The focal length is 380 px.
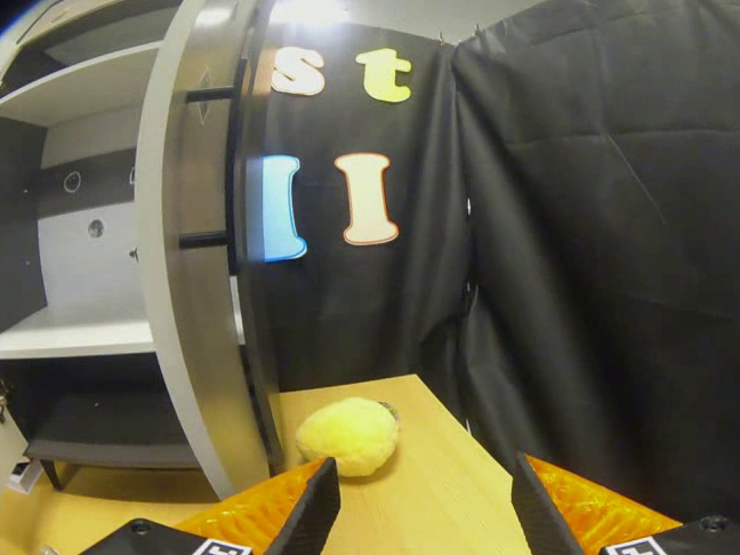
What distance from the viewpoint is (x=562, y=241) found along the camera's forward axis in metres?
0.75

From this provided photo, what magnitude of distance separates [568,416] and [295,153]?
3.418ft

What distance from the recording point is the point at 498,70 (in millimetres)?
885

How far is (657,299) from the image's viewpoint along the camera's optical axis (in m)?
0.53

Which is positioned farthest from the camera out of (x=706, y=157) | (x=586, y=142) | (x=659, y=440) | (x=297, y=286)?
(x=297, y=286)

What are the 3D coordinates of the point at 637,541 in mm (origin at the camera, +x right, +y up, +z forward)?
(66, -77, 49)

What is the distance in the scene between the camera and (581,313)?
723mm

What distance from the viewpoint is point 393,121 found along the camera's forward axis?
3.445 ft

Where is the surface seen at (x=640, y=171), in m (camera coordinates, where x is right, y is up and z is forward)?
(0.519, 0.258, 0.546)

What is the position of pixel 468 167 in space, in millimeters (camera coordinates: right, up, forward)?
(292, 392, 1044)

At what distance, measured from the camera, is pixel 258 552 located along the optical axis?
0.233 feet

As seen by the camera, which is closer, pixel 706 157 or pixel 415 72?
pixel 706 157

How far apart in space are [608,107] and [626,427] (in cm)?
81.1

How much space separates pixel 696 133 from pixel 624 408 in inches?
26.47

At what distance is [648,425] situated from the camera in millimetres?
528

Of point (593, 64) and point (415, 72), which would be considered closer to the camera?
point (593, 64)

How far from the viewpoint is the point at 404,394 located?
0.91m

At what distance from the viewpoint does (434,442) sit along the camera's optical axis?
693mm

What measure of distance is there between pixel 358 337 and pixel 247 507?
0.95 meters

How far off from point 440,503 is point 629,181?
0.79 meters

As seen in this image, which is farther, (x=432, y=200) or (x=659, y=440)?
(x=432, y=200)

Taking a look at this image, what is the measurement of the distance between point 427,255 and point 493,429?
636 mm

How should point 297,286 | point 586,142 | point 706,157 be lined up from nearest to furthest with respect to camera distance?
point 706,157 → point 586,142 → point 297,286
